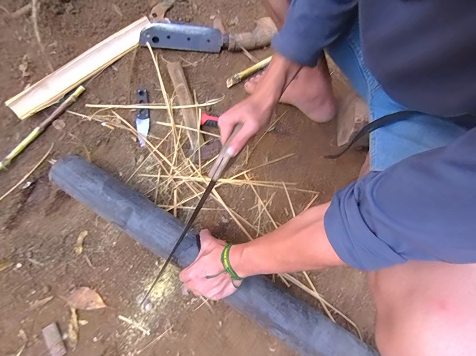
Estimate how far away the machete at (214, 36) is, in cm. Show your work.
Edge pixels: (139, 39), (274, 33)
Real size ~ 37.1 cm
Size in pixels = sqrt((274 - 139)**2 + (39 - 33)**2) = 135 px
Focal length ~ 260 px
Depth = focal length * real size / size in pixels = 260 * 37.1 / 135 = 71.5 cm
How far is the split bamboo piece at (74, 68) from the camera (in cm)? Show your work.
Edge pixels: (11, 110), (150, 23)
Real size ~ 41.6 cm
Size in pixels = sqrt((150 - 11)**2 + (110 - 23)**2) = 164 px
Depth = focal length * real size / size in pixels = 260 * 41.6 / 164 = 66.0 cm
